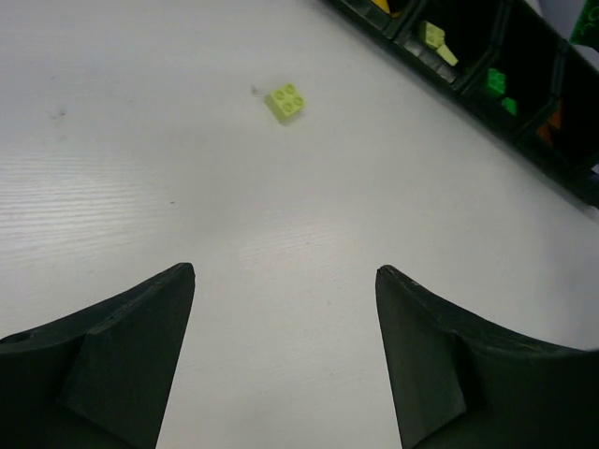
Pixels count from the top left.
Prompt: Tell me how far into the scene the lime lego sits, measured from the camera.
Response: Approx. 39.7 centimeters.

